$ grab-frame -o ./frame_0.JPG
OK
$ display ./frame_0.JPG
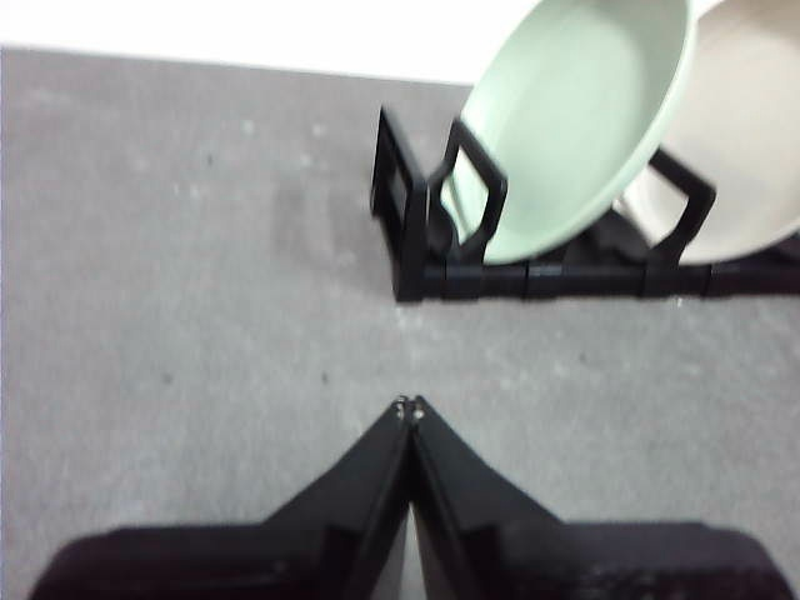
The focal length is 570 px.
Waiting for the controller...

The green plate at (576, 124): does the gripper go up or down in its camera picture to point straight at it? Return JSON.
{"value": "up"}

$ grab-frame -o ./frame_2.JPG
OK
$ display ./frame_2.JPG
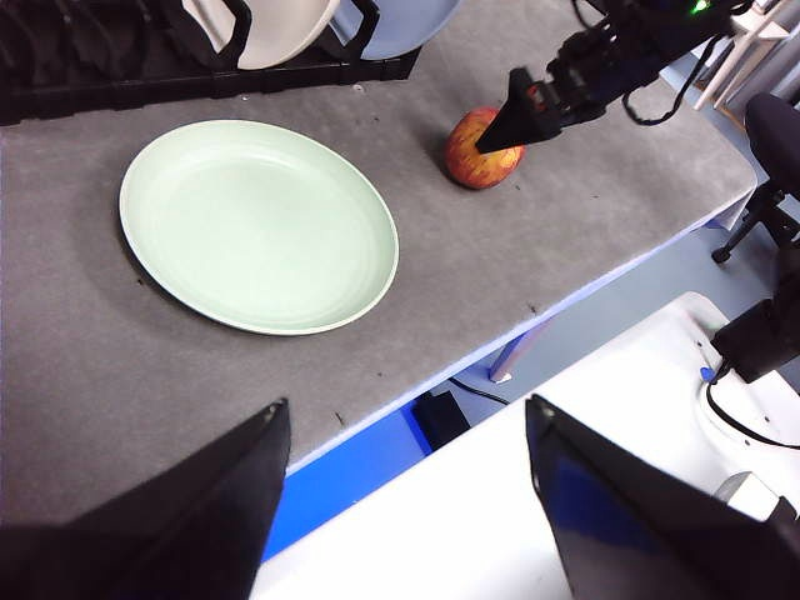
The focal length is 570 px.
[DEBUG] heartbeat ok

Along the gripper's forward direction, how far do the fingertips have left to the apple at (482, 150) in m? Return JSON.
{"value_m": 0.430}

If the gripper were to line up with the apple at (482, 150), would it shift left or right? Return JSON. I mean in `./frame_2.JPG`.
{"value": "right"}

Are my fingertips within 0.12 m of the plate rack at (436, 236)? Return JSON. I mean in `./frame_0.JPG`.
{"value": false}

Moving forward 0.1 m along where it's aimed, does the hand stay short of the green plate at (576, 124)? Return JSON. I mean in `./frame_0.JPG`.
{"value": true}

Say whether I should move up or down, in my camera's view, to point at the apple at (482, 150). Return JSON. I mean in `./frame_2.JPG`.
{"value": "up"}

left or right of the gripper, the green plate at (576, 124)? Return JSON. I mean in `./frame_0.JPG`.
{"value": "right"}

